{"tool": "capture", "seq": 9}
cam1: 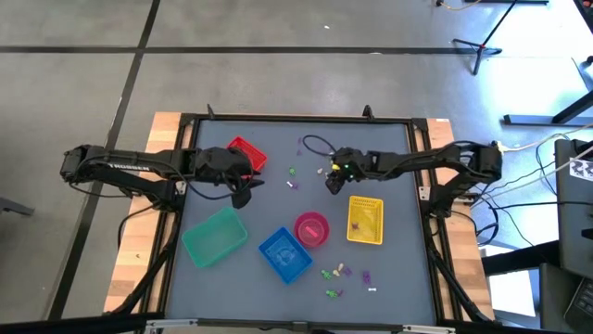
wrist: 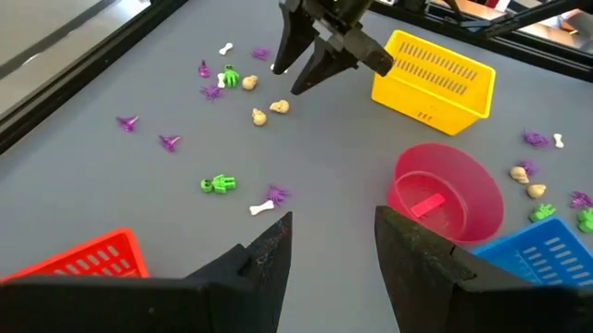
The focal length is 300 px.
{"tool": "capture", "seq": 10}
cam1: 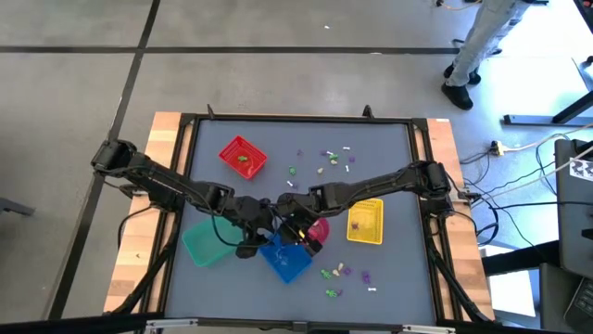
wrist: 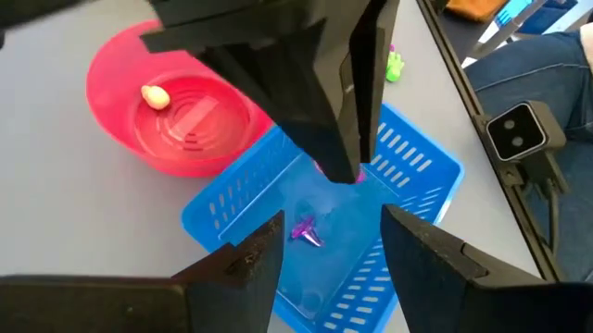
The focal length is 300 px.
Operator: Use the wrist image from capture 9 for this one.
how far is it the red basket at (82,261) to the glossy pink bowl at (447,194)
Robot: 37.1 cm
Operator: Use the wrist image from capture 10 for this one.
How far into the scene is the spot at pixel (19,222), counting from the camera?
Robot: 17.6 cm
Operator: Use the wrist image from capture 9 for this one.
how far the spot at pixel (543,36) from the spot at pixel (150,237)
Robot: 78.3 cm
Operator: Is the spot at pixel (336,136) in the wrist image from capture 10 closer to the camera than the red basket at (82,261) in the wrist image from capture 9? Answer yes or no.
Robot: Yes
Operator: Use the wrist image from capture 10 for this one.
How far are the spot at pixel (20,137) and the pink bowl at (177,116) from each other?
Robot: 9.9 cm
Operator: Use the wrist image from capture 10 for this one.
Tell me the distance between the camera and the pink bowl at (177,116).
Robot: 22.9 cm
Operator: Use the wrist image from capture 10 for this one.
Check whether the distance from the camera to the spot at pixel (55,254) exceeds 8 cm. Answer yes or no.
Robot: Yes
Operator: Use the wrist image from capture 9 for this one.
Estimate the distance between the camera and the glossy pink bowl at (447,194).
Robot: 35.9 cm
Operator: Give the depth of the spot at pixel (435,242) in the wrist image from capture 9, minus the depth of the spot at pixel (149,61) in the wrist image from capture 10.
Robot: -14.9 cm
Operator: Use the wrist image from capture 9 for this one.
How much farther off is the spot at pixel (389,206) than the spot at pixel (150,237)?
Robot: 5.0 cm
